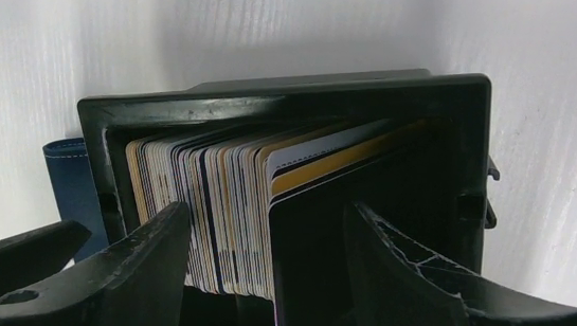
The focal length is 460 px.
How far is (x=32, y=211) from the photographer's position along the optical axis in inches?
10.32

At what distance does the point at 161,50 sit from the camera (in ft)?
0.696

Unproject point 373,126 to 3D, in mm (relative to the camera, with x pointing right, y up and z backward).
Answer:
(26, 11, -143)

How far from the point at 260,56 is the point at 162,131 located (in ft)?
0.236

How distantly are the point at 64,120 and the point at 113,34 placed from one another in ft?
0.187

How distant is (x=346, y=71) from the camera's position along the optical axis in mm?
198

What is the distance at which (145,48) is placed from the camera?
213mm

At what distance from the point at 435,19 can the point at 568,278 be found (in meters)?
0.131

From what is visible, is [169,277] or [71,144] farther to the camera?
[71,144]

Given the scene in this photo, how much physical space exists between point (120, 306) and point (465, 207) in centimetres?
9.3

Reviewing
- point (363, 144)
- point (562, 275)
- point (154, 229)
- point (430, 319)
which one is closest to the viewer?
point (430, 319)

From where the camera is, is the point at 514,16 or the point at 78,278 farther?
the point at 514,16

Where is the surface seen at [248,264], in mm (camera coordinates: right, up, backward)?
(-14, -34, -153)

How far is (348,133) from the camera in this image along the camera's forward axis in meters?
0.143

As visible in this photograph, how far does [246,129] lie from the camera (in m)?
0.151

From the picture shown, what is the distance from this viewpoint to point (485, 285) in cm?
8.3

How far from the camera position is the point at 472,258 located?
134mm

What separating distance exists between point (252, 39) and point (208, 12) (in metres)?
0.023

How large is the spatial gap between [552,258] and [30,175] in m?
0.271

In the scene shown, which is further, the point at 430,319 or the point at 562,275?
the point at 562,275

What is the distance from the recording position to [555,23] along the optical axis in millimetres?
176

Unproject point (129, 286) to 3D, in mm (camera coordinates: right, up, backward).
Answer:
(-30, -23, -85)

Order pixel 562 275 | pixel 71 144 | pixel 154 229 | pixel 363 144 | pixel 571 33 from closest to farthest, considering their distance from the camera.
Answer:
pixel 154 229 → pixel 363 144 → pixel 571 33 → pixel 562 275 → pixel 71 144
